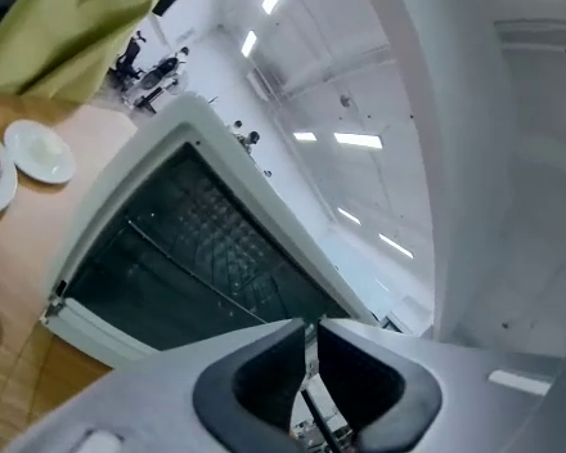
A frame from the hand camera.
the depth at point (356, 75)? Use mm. About 2495 mm.
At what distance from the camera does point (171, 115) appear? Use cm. I'd say 11.7 cm.
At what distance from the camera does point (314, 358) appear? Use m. Roughly 0.287 m from the viewpoint.
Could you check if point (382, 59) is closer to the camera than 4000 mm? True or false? True
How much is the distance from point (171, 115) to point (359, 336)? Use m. Somewhere around 0.173 m.
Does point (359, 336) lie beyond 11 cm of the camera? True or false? False
